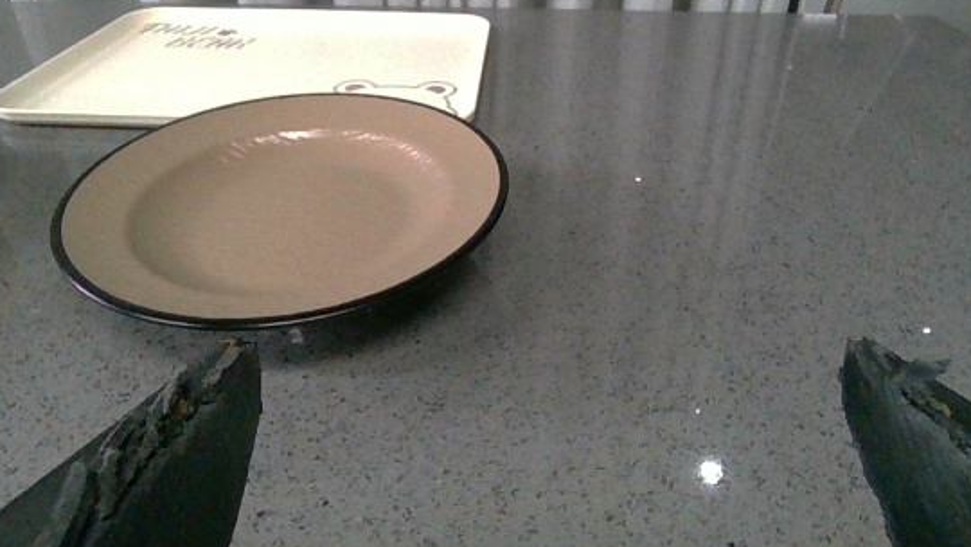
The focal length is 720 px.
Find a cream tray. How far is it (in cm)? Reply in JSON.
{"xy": [168, 72], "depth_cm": 63.1}
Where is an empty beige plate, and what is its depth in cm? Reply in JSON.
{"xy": [133, 277], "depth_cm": 31.4}
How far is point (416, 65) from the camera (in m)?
0.648
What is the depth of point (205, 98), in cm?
58.4
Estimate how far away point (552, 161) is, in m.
0.497
